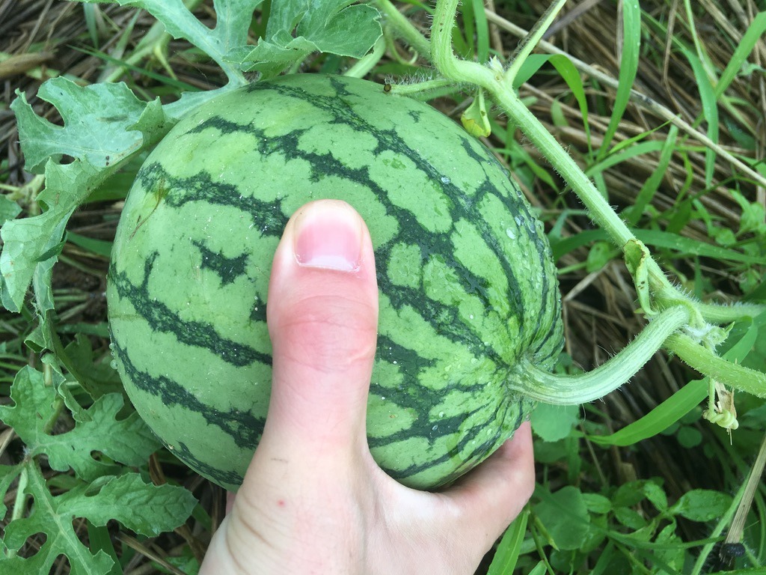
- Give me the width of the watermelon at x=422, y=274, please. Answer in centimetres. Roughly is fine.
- The watermelon at x=422, y=274: about 11 centimetres.
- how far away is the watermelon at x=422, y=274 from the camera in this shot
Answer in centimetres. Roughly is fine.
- About 23 centimetres from the camera.
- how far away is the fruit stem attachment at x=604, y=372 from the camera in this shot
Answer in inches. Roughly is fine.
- Looks like 10 inches.
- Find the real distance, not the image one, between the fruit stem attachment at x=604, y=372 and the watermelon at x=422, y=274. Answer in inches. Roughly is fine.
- 2 inches or so.
